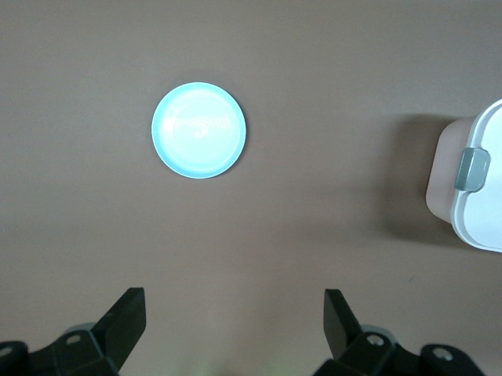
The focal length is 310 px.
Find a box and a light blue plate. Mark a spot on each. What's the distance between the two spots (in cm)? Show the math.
Box: at (478, 188), depth ≈ 45.4 cm
Light blue plate: at (199, 131), depth ≈ 60.3 cm
Gap across the image ≈ 46.1 cm
Depth gap = 60.3 - 45.4 = 14.9 cm
Distance = √(gap across the image² + depth gap²) = √(46.1² + 14.9²) = 48.4 cm
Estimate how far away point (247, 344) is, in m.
0.67
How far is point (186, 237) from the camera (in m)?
0.64
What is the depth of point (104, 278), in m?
0.66
